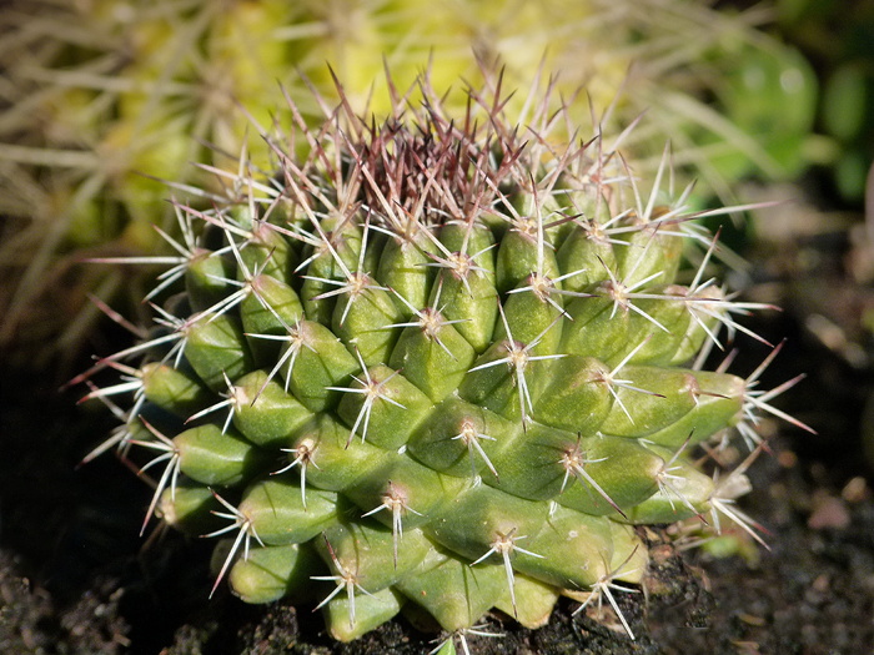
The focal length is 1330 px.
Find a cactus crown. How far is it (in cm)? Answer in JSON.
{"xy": [432, 367], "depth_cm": 18.6}
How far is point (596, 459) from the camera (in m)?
0.190
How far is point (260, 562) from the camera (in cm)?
19.9
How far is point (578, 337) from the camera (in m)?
0.193
